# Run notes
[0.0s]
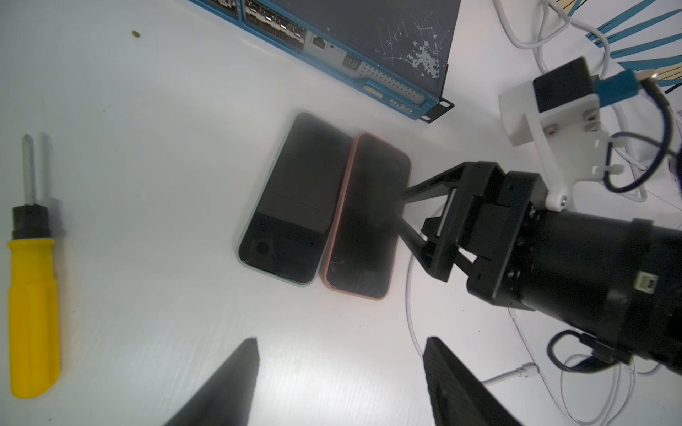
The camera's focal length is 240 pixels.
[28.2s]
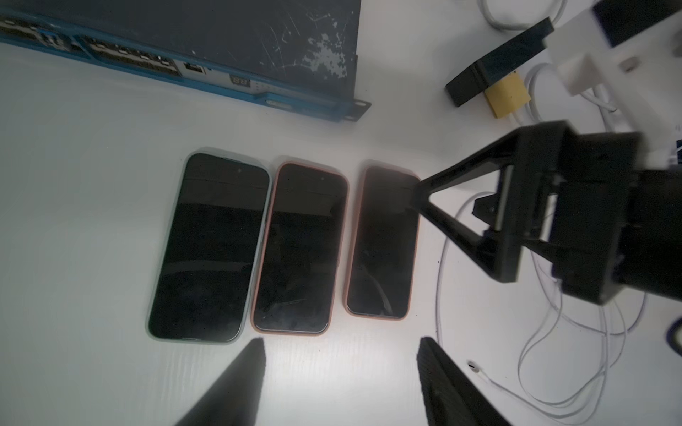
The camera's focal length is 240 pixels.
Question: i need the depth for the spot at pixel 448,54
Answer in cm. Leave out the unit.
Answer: 31.4

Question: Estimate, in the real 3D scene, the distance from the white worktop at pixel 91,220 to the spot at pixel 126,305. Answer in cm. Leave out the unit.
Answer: 6.9

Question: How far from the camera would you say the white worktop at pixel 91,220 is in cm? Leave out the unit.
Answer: 18.9

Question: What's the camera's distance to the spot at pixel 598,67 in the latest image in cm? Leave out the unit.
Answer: 11.0

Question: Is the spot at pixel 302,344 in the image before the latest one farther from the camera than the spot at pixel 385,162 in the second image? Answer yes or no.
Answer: no

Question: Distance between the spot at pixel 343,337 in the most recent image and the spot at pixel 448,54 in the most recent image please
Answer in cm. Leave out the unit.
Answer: 35.0

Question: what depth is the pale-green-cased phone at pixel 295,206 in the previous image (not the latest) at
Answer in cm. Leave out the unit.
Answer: 21.9

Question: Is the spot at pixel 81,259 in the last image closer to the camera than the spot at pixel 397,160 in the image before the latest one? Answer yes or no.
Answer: yes

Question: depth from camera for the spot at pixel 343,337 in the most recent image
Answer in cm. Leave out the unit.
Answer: 24.2

